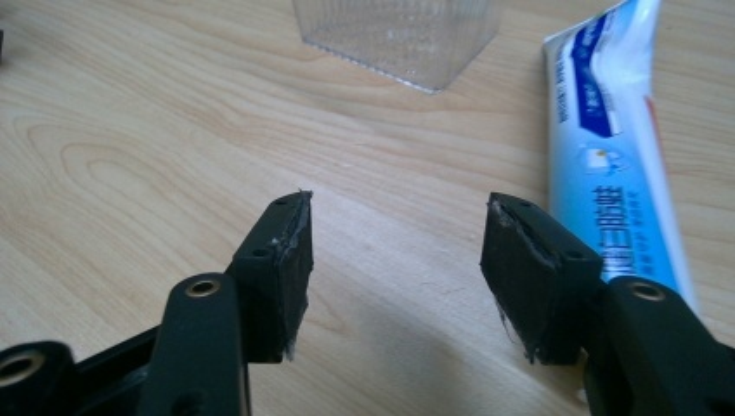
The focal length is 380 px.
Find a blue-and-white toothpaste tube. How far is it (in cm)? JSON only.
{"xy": [609, 188], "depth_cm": 12.0}
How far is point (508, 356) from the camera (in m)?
0.126
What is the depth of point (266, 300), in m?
0.073
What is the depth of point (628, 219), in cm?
11.2
